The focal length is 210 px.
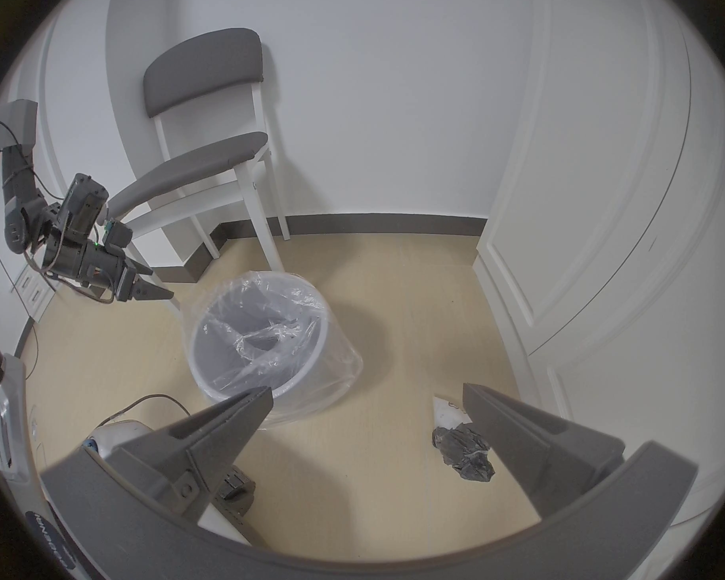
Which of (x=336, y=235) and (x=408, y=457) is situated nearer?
(x=408, y=457)

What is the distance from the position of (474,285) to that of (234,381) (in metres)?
0.715

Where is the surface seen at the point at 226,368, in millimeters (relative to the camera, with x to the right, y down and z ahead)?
(-223, 128, 286)

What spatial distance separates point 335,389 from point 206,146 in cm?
68.2

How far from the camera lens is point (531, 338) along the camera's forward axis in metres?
0.377

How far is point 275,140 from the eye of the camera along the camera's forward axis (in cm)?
57.0

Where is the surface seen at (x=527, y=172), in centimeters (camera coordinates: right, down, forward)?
(38.4, -27.3, 35.4)

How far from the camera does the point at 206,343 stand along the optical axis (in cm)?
27.9

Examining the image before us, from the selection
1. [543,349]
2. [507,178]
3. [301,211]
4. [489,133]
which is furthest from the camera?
[301,211]

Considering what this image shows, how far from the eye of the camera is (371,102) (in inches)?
19.08

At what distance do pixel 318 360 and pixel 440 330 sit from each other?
401 millimetres

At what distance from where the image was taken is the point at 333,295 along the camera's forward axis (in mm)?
636

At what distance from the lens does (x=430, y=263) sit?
2.399 ft

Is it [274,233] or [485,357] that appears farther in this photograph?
[274,233]

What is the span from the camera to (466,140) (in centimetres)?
55.3

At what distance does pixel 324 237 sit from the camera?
84.6 cm

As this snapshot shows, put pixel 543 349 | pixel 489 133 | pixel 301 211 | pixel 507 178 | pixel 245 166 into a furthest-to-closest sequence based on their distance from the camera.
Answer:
pixel 301 211 > pixel 489 133 > pixel 507 178 > pixel 543 349 > pixel 245 166

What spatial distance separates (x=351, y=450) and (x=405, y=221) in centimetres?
79.2

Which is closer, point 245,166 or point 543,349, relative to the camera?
point 245,166

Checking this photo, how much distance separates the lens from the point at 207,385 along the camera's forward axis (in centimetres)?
21.8

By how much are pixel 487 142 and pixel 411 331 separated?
2.282 feet

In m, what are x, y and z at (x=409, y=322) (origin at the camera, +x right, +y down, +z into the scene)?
(0.132, 0.091, 0.568)

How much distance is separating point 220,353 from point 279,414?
5.89 inches
